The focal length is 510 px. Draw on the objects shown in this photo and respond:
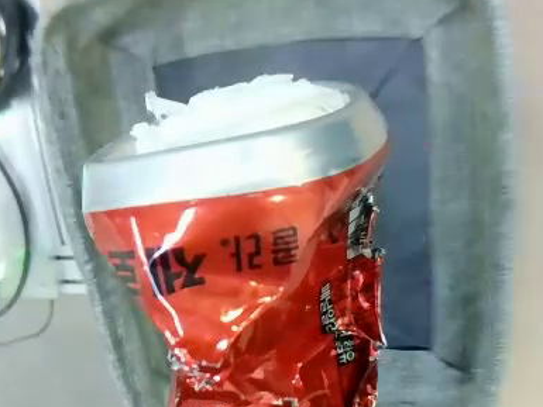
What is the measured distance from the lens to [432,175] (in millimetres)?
293

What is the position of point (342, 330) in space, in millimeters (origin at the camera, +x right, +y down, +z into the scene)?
(15, 26, 103)

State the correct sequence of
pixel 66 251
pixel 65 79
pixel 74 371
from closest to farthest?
pixel 65 79, pixel 66 251, pixel 74 371

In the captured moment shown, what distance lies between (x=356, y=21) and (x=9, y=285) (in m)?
0.491

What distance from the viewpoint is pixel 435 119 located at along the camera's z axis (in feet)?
0.922

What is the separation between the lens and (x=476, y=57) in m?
0.239

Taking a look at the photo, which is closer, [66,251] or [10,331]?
[66,251]

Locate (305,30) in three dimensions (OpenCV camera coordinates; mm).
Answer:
(19, -99, 281)

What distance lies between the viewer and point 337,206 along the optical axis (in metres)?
0.096

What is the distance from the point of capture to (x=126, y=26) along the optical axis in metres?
0.278

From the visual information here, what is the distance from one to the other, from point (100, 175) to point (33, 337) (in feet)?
5.784

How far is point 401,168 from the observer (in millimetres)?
296

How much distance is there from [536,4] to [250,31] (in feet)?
0.551

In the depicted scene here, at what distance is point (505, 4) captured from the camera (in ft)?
0.853

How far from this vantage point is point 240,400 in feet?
0.315

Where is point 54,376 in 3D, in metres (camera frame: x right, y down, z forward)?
(-0.779, 0.603, 1.641)

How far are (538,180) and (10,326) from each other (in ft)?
5.796

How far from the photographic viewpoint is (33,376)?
1671mm

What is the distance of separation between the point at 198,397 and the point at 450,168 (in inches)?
9.14

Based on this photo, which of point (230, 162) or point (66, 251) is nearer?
point (230, 162)

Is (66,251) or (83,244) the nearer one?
(83,244)

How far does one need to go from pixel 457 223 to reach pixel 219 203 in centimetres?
23.8

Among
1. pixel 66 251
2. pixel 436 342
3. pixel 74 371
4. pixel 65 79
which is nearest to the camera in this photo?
pixel 65 79
